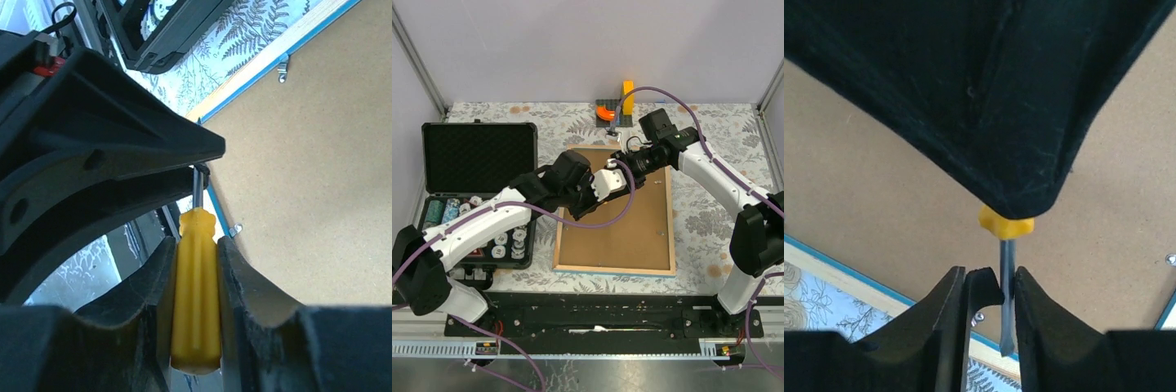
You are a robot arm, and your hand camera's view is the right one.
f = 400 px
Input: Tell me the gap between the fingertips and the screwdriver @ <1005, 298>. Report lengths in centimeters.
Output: Distance from the claw tips to the screwdriver @ <1005, 298> is estimated at 1.3 centimeters.
